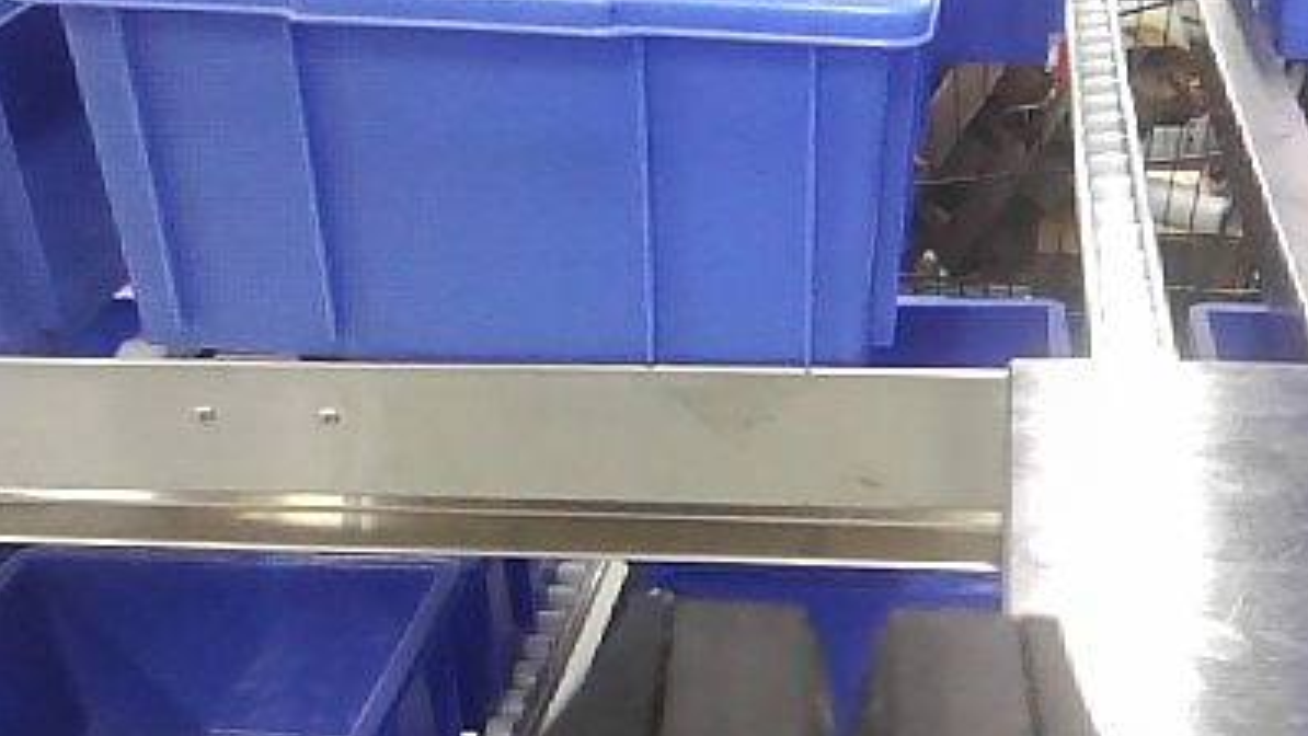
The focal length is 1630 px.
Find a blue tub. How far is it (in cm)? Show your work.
Location: (474, 70)
Endpoints: (78, 55), (929, 76)
Size in pixels = √((929 - 78)² + (76 - 55)²) = 851 px
Real size ≈ 31.6 cm
Depth = focal length × real size / size in pixels = 1630 × 31.6 / 851 = 60.5 cm
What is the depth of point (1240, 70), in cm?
96.2
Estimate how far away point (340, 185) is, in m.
0.628
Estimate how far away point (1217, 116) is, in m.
0.978
